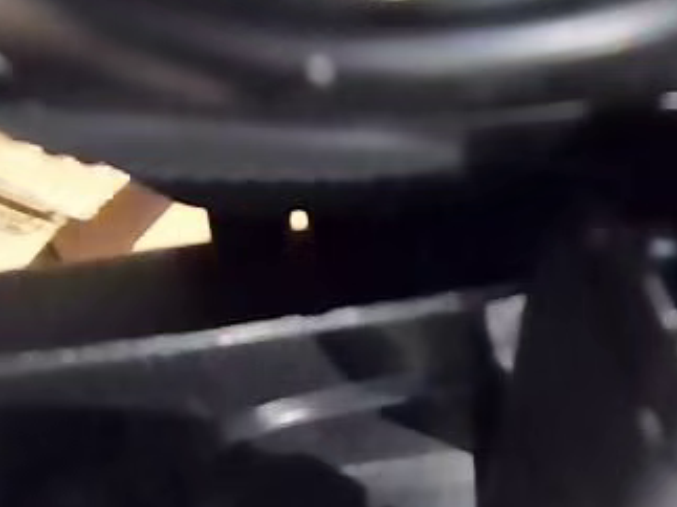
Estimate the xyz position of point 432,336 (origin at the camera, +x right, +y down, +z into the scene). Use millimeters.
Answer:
(14, 12, 92)

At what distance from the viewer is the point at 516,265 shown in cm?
6.5

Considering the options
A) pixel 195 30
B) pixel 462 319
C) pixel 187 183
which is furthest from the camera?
pixel 462 319

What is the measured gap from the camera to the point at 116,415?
0.10m

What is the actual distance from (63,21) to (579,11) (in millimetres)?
36

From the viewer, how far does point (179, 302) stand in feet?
0.24

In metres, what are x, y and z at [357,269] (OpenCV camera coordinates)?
(0.002, 0.002, 0.072)

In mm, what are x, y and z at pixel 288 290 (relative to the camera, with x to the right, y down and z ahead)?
(-6, 4, 71)

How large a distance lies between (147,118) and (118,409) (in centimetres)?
6.1

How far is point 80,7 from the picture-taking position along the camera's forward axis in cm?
4.8

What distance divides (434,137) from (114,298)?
1.69 inches

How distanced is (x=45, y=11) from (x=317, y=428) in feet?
0.23

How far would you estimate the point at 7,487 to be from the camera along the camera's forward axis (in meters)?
0.10

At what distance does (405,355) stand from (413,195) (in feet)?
0.12

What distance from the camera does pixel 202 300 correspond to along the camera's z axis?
7.3 centimetres

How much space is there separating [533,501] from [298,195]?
44 mm

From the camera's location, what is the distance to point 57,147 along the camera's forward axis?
0.06 meters

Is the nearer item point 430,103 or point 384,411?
point 430,103

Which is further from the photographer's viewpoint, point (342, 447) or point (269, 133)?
point (342, 447)

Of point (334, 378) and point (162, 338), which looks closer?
point (162, 338)

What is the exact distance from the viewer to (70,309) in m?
0.07

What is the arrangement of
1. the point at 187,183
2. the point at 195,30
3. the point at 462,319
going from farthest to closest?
the point at 462,319 → the point at 187,183 → the point at 195,30

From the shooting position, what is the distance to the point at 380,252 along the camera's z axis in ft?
0.24
